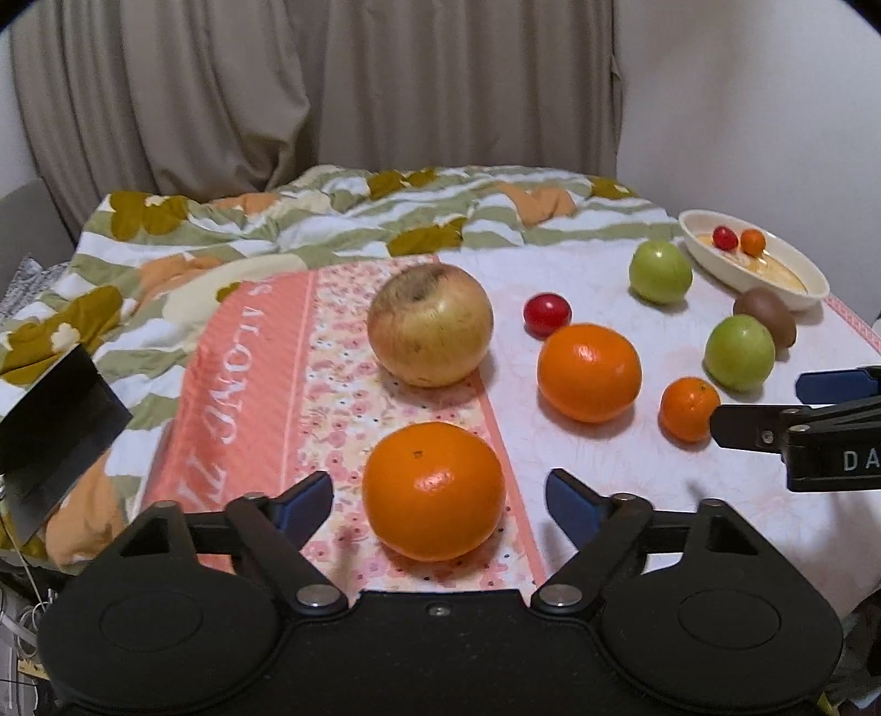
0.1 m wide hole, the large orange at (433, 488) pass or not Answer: Yep
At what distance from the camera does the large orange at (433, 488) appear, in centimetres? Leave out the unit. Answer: 14.7
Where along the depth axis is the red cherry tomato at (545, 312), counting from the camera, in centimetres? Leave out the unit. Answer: 26.7
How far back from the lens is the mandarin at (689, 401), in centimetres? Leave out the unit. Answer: 19.4
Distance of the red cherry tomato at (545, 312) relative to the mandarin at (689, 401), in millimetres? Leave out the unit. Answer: 113
